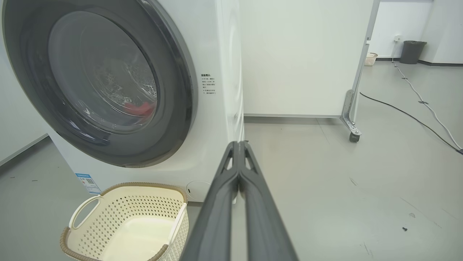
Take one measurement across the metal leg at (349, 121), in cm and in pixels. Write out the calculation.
Actual span ≈ 24.0 cm
Opposite edges: (345, 96), (353, 142)
Span in pixels = √((353 - 345)² + (142 - 96)²) = 47 px
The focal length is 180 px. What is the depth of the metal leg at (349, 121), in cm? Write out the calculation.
Depth = focal length × actual span / span in pixels = 180 × 24.0 / 47 = 91.9 cm
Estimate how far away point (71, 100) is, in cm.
45.8
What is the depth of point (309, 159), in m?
0.807
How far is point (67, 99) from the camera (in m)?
0.452
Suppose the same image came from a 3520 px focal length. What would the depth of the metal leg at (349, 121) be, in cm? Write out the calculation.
Depth = focal length × actual span / span in pixels = 3520 × 24.0 / 47 = 1797.4 cm
